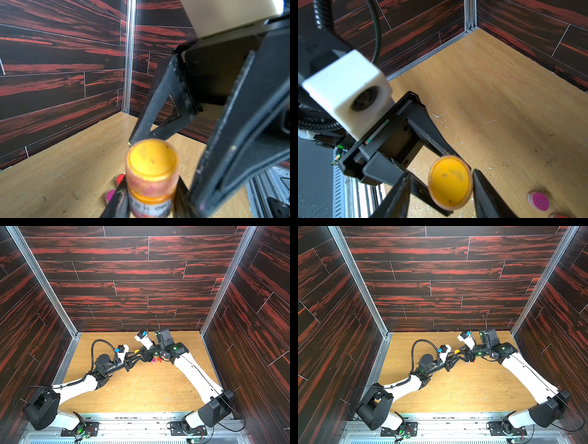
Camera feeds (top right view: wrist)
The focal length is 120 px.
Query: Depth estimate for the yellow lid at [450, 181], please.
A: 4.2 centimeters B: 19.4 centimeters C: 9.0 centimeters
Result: C: 9.0 centimeters
